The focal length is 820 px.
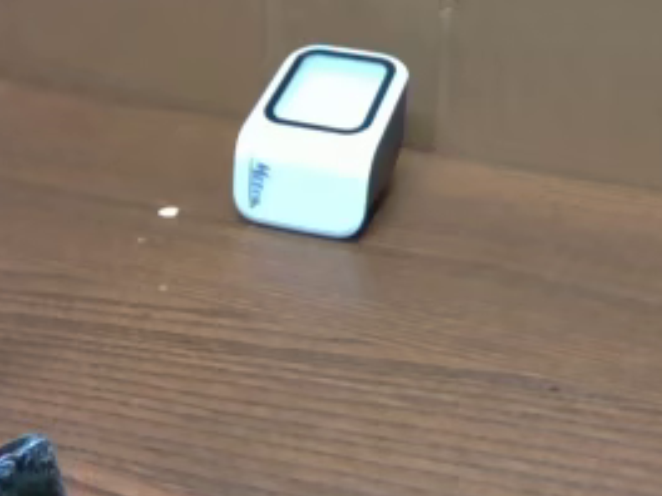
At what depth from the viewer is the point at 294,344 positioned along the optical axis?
433 mm

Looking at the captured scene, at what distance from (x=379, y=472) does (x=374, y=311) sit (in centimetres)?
12.0

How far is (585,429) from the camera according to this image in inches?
14.70

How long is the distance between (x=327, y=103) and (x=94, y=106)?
280 mm

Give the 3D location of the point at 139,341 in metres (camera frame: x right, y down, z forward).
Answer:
(-0.094, 0.046, 0.434)

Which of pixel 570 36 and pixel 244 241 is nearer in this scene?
pixel 244 241

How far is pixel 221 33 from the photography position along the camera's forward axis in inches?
26.98

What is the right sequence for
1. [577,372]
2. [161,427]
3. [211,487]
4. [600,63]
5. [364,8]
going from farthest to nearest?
[364,8] → [600,63] → [577,372] → [161,427] → [211,487]

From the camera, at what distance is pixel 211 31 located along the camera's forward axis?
27.09 inches

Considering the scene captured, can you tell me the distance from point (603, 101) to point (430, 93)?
0.448 ft

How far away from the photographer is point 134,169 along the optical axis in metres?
0.618

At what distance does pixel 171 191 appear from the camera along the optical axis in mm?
585

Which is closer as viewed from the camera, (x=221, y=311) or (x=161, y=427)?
(x=161, y=427)

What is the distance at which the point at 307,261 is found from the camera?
50.5cm

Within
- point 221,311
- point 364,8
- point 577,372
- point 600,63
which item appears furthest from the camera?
point 364,8

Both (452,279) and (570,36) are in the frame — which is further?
(570,36)

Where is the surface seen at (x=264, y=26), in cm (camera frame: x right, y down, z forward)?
(-5.2, -18.2, 66.8)

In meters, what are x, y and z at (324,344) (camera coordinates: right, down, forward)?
(-0.001, 0.049, 0.433)

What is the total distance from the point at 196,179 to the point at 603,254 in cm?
29.1

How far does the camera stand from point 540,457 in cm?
36.0

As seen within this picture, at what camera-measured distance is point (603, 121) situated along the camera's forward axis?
597 mm

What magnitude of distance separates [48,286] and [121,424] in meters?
0.128

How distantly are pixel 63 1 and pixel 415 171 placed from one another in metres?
0.349
